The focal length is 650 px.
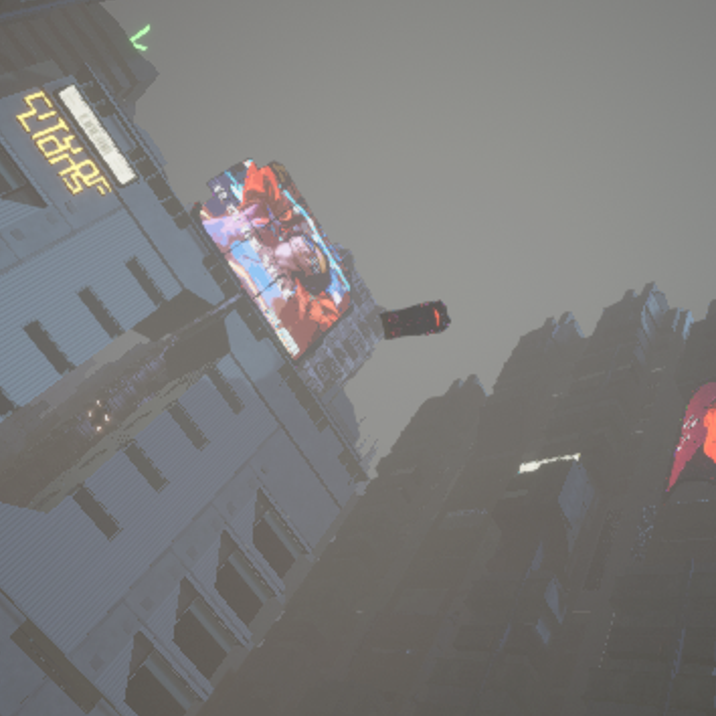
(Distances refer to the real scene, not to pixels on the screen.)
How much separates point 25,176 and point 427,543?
2038 inches

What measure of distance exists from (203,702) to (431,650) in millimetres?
21152

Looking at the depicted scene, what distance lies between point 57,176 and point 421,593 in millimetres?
51152

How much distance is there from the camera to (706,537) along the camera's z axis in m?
50.8

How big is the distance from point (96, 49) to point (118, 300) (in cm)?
4210

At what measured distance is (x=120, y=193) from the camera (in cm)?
6069

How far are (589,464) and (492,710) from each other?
2646 centimetres

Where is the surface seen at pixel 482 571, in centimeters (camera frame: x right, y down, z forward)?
(1165, 2061, 6088)

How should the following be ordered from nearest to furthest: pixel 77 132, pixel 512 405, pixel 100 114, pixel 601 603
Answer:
1. pixel 601 603
2. pixel 77 132
3. pixel 100 114
4. pixel 512 405

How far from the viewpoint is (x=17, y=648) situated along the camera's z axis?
42.2 metres

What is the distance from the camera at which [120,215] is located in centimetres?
5993

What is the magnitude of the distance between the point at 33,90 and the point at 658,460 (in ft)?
214

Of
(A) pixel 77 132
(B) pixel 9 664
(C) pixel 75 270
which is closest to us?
(B) pixel 9 664

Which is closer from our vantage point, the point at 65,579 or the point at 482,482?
the point at 65,579

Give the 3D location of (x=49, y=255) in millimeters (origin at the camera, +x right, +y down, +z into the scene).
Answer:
(-25989, -8306, 53496)

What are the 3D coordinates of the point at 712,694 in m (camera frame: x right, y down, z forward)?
(19.34, 18.65, 35.33)

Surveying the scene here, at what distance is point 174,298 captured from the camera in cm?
6469

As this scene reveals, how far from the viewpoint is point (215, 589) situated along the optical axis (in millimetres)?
55279

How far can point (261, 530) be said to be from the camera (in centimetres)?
6169

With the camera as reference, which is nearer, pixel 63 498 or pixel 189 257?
pixel 63 498

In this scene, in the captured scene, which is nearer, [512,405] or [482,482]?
[482,482]

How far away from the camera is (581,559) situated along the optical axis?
5461 cm

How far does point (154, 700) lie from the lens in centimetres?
4871
